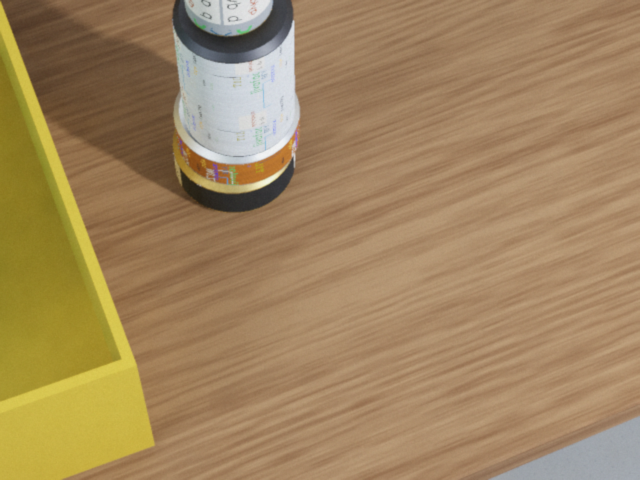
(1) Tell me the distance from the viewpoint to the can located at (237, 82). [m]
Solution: 0.904 meters
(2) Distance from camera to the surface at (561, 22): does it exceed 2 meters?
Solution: No
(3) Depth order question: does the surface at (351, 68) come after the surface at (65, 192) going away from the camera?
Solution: Yes
